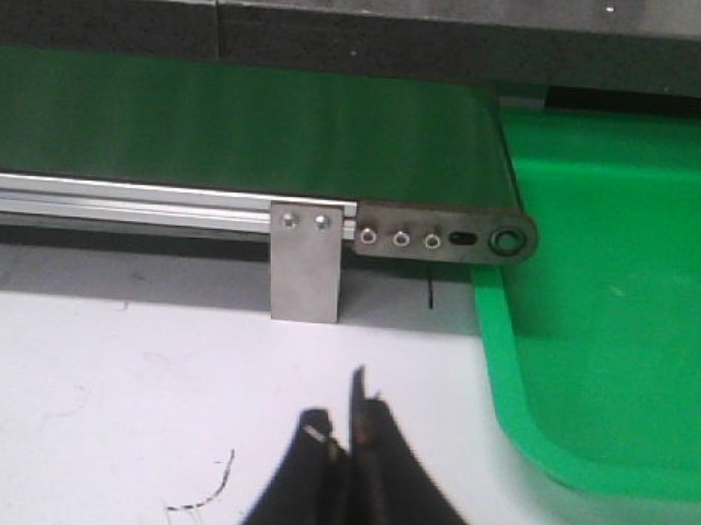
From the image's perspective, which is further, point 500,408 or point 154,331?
point 154,331

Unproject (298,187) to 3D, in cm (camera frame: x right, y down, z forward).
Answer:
(-2.4, -3.4, 33.6)

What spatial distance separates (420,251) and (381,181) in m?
0.039

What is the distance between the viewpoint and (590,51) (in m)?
0.479

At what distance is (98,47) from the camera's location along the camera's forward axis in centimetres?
49.1

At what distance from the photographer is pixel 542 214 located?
46.7cm

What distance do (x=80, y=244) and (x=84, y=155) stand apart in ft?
0.241

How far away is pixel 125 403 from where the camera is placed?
0.315 metres

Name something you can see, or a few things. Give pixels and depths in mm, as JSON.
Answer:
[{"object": "green bin", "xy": [668, 307], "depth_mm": 394}]

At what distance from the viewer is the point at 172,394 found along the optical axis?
321 millimetres

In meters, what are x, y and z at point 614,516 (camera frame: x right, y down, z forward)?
(0.099, 0.096, 0.285)

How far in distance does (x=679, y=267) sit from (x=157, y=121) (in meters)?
0.299

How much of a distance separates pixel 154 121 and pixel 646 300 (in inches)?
10.79

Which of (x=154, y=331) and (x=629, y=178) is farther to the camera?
(x=629, y=178)

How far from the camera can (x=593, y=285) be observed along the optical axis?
1.334 ft

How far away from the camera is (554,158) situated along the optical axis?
0.518 metres

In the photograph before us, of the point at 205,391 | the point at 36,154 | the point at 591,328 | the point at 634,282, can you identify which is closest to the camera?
the point at 205,391

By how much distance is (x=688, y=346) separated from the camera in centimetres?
36.9
